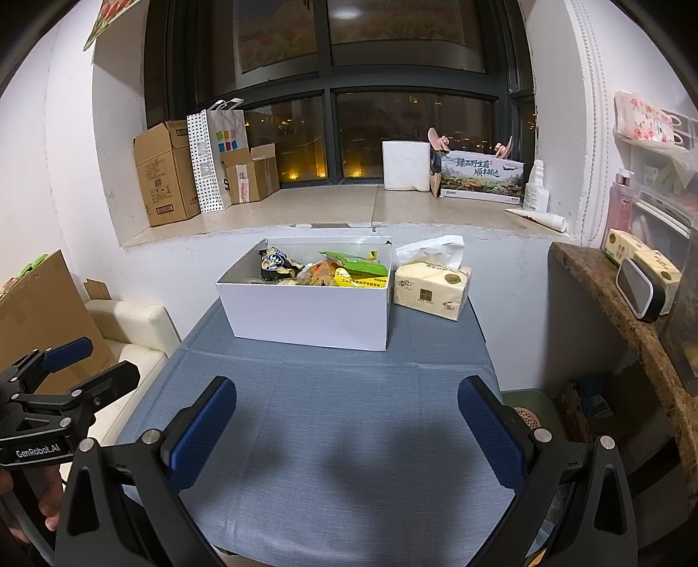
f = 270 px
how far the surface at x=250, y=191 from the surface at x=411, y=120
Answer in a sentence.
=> The distance is about 0.693m.
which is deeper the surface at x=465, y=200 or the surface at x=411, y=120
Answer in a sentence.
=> That's the surface at x=411, y=120.
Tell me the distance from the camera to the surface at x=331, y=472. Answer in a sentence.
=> It's about 0.267m away.
